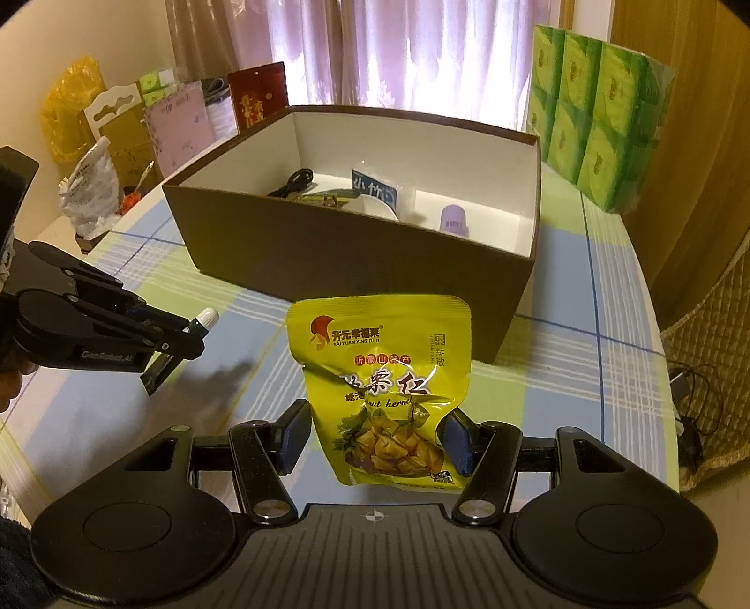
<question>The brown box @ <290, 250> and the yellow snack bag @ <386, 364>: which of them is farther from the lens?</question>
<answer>brown box</answer>
